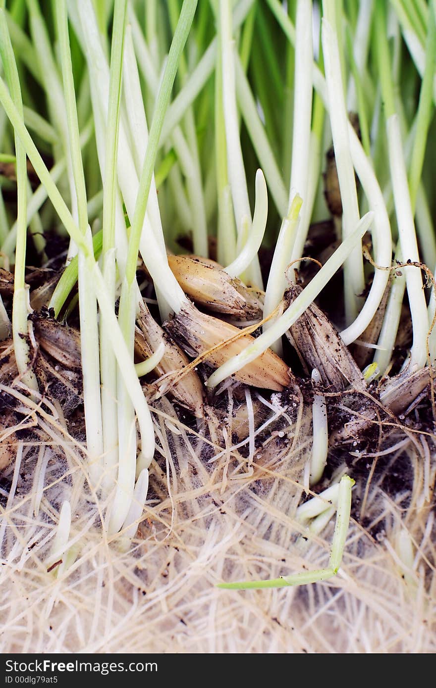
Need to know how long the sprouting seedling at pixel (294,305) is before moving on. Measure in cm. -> roughly 1.6 cm
